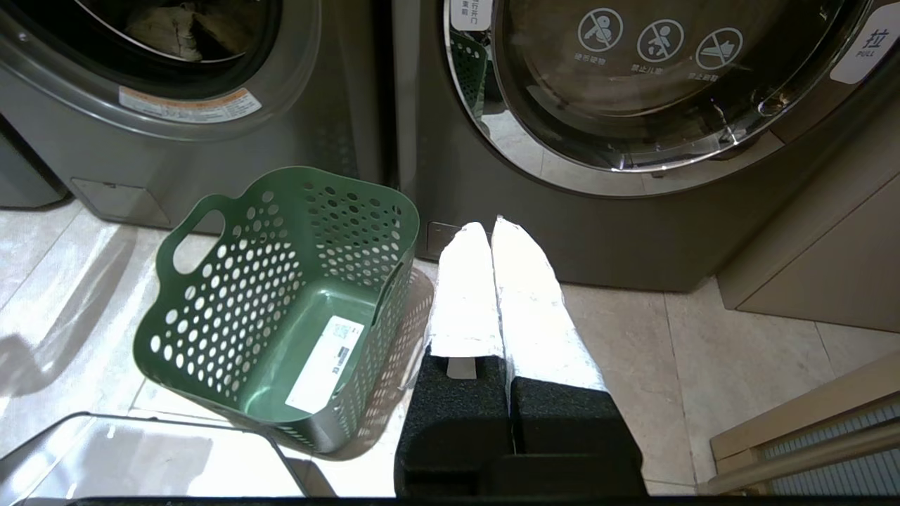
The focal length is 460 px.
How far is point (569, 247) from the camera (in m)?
0.902
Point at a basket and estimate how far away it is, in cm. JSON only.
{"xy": [267, 331], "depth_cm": 85.6}
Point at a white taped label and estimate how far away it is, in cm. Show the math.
Position in the image: (317, 381)
Edges: (302, 409), (350, 320)
Size in the image = sqrt((350 - 302)^2 + (409 - 320)^2) = 101 px
True size ≈ 19.0 cm
Distance = focal length * true size / size in the image = 460 * 19.0 / 101 = 86.5 cm
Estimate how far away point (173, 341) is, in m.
0.618
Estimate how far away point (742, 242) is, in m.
0.838
